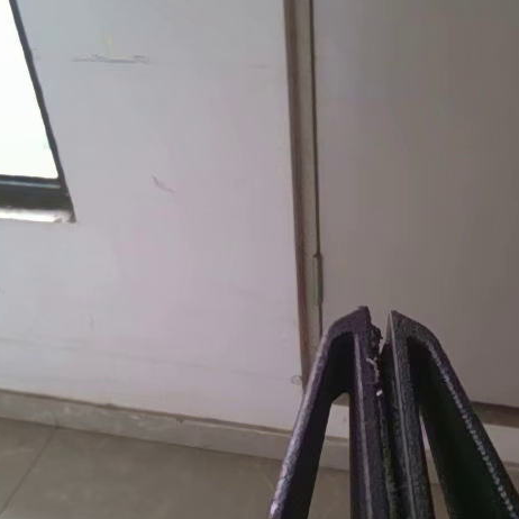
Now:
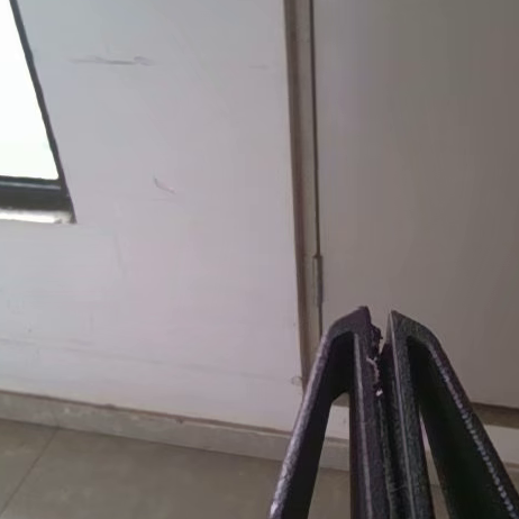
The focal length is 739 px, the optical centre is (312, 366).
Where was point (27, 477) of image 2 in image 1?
[27, 477]
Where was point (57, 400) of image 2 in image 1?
[57, 399]
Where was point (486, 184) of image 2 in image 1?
[487, 183]
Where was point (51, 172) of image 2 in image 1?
[50, 171]
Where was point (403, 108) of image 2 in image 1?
[403, 106]
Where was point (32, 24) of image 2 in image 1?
[30, 22]
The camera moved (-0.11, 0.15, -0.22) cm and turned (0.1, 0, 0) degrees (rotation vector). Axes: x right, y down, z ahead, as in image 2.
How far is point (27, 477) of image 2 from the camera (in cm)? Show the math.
Same point in image 1: (27, 477)
Lens distortion: small
With the camera's turn undone = (27, 477) rotated by (-0.1, 0, 0) degrees = (27, 478)
Disparity in y = 478 - 477 = 1 px, too small to triangulate
Depth: about 154.4 cm
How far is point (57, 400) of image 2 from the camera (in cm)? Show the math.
Same point in image 1: (57, 399)
Lens distortion: small
With the camera's turn undone = (57, 399) rotated by (-0.1, 0, 0) degrees = (57, 400)
Disparity in x = 57 - 57 = 0 px, too small to triangulate
Depth: about 160.3 cm
